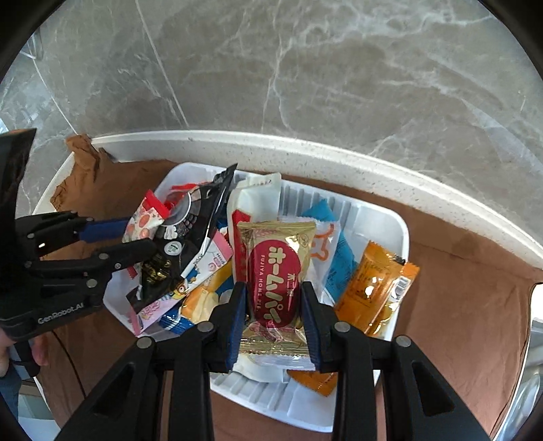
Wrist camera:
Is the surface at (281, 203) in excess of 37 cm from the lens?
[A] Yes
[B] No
B
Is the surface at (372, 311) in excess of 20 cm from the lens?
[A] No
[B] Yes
A
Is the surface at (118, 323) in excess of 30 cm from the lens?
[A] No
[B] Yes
A
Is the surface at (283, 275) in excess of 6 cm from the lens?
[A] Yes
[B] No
A
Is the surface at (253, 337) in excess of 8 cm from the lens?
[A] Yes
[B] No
A
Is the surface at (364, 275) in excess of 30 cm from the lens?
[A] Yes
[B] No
B
